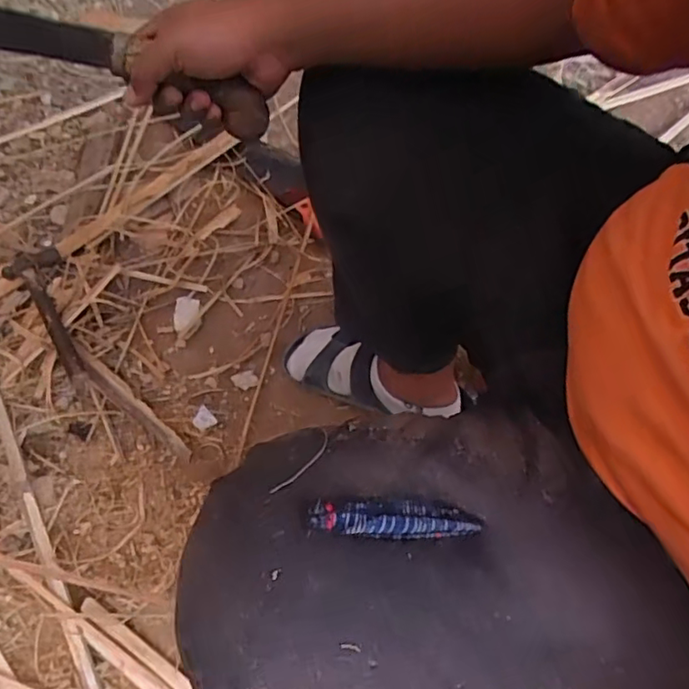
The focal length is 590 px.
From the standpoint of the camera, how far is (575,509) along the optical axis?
12.42 inches

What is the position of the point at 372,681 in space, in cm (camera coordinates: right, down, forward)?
(1.2, 15.0, 26.3)

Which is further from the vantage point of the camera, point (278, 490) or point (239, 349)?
point (239, 349)

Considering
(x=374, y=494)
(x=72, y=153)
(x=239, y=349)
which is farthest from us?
(x=72, y=153)

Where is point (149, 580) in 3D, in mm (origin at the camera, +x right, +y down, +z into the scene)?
(-225, 271, 661)

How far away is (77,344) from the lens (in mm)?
755

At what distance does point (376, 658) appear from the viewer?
25.9 cm

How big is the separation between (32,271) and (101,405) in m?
0.207

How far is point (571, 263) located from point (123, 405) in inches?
21.46

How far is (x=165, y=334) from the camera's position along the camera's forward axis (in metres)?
0.820

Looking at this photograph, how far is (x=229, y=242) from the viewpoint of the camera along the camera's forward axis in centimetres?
89.6

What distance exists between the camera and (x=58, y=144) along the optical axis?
3.195ft

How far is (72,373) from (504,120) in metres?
0.541

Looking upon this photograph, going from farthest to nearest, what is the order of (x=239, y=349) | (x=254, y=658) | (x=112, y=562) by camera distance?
(x=239, y=349)
(x=112, y=562)
(x=254, y=658)

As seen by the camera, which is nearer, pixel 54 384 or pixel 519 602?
pixel 519 602

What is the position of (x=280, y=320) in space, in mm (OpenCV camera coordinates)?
(-94, -34, 848)

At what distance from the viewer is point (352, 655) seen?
258 mm

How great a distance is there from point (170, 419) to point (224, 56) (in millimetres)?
490

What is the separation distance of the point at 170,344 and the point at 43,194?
34.9cm

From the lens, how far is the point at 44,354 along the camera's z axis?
2.403 ft

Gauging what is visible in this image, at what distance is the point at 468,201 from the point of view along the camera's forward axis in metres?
0.502

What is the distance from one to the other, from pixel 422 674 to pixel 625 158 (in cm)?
43.1

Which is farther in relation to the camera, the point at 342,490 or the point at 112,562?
the point at 112,562
